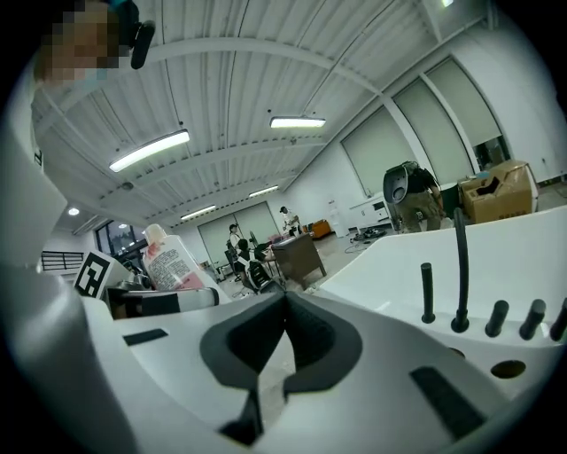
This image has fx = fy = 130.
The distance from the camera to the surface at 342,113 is 8.6ft.
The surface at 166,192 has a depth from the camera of 8.9ft.
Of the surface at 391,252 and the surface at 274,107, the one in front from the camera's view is the surface at 391,252.
